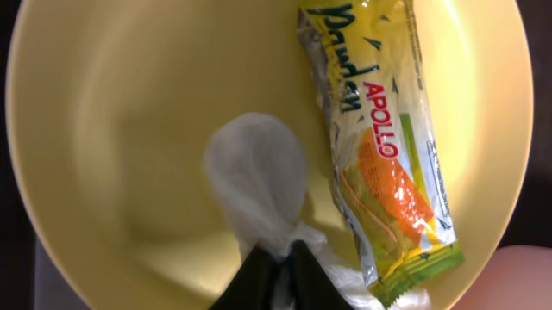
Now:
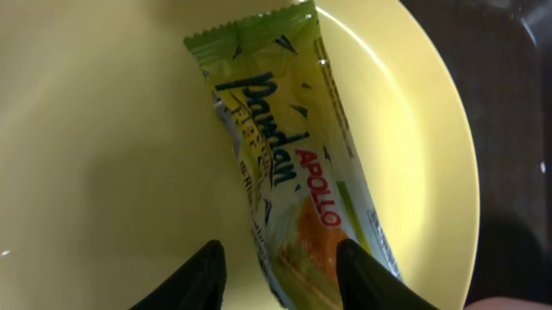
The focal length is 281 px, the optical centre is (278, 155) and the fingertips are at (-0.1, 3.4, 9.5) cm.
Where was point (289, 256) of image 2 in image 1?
[349, 179]
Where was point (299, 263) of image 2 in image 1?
[357, 186]
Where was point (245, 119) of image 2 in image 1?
[327, 43]
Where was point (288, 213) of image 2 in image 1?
[351, 139]
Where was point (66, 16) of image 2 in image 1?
out of view
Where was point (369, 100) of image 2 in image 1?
[440, 36]
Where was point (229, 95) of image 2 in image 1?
[315, 20]
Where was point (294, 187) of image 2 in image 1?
[358, 117]
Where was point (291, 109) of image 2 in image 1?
[365, 42]
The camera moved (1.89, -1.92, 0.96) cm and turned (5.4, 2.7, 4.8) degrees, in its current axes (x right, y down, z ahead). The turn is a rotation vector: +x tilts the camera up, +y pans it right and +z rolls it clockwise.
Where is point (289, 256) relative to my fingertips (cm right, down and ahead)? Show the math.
Same point in image 1: (349, 179)
Lens distortion: small
With the camera's turn undone = (349, 179) rotated by (-5.4, -2.7, -4.8) degrees = (339, 200)
Shift in y = 200 - 256 = -56 px
Pixels from centre = 200 - 155 = 45 px
Depth = (focal length × move down - pixels from centre × move ahead) / shift = (281 × (-1.92) - 45 × 0.96) / (-56) = (-539.52 - 43.2) / (-56) = -582.72 / (-56) = 10.4 cm
Right of the camera = (x - centre x) × depth / focal length = (289 - 278) × 10.4 / 281 = 0.4 cm
Down from the camera = (y - centre y) × depth / focal length = (256 - 155) × 10.4 / 281 = 3.7 cm
Offset = (right, down, depth) - fingertips = (0.4, 3.7, 10.4) - (-0.1, 3.4, 9.5) = (0.5, 0.3, 0.9) cm
If I closed now, would that point be between the fingertips? maybe
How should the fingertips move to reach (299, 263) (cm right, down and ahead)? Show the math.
Same point in image 1: (357, 186)
Lens distortion: small
With the camera's turn undone = (357, 186) rotated by (-5.4, -2.7, -4.8) degrees = (347, 206)
Shift in y = 206 - 263 = -57 px
Pixels from centre = 206 - 155 = 51 px
Depth = (focal length × move down - pixels from centre × move ahead) / shift = (281 × (-1.92) - 51 × 0.96) / (-57) = (-539.52 - 48.96) / (-57) = -588.48 / (-57) = 10.3 cm
Right of the camera = (x - centre x) × depth / focal length = (299 - 278) × 10.3 / 281 = 0.8 cm
Down from the camera = (y - centre y) × depth / focal length = (263 - 155) × 10.3 / 281 = 4.0 cm
Offset = (right, down, depth) - fingertips = (0.8, 4.0, 10.3) - (-0.1, 3.4, 9.5) = (0.9, 0.6, 0.8) cm
If I closed now, would that point be between the fingertips? yes
